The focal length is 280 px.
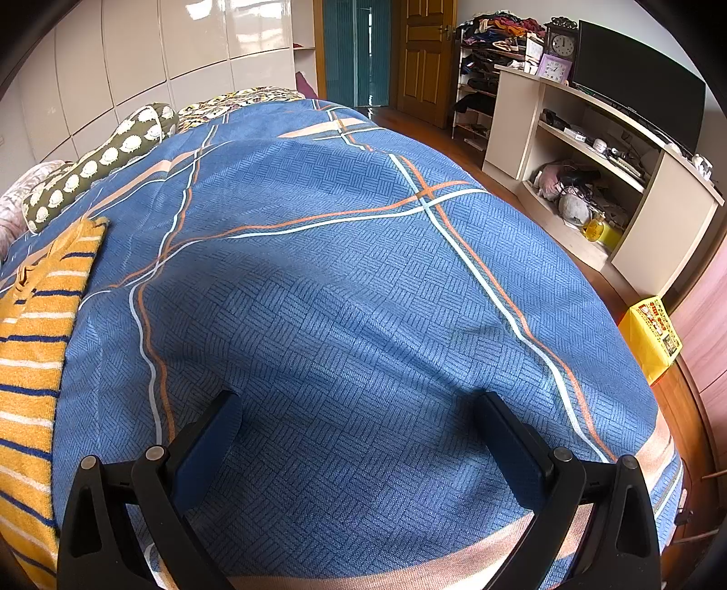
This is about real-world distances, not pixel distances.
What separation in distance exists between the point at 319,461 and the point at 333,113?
44.0 centimetres

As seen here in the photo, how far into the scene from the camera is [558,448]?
0.06 metres

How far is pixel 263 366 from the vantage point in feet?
0.34

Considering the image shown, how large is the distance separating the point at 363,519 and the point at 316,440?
3.3cm

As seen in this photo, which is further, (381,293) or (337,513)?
(381,293)

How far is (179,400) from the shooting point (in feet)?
0.32

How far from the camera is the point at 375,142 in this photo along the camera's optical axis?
0.27 m

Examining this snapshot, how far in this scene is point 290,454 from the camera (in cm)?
8.8

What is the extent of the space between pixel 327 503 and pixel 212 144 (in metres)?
0.41

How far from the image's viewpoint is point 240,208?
0.18 m

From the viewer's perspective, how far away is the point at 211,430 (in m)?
0.07

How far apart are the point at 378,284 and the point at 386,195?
8.7 cm

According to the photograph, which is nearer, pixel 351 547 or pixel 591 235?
pixel 351 547

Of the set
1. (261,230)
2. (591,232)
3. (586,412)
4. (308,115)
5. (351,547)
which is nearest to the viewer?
(351,547)

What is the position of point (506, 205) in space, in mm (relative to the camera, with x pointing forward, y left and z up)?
(169, -106, 76)

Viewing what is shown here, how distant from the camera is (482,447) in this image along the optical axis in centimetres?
8.9

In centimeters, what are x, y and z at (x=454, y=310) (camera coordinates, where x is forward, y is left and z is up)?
(12.4, -4.4, 0.1)

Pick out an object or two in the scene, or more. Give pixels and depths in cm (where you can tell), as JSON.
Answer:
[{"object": "purple clock", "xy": [554, 69]}, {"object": "dark mantel clock", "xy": [562, 44]}, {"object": "yellow striped garment", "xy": [36, 363]}, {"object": "blue bedspread", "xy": [345, 290], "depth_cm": 12.3}]
